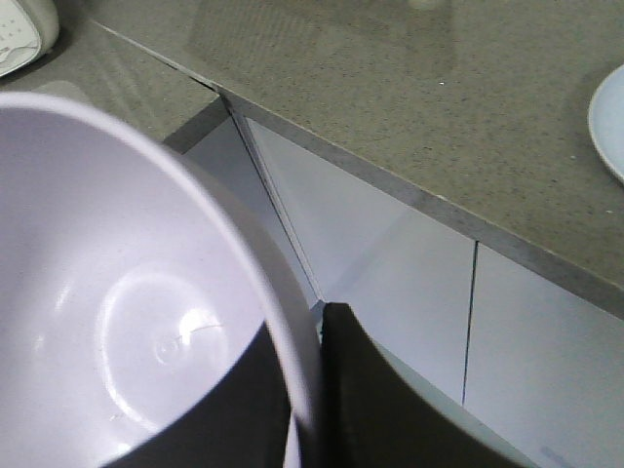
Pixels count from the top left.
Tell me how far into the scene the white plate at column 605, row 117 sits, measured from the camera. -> It's roughly 0.460 m from the lens.
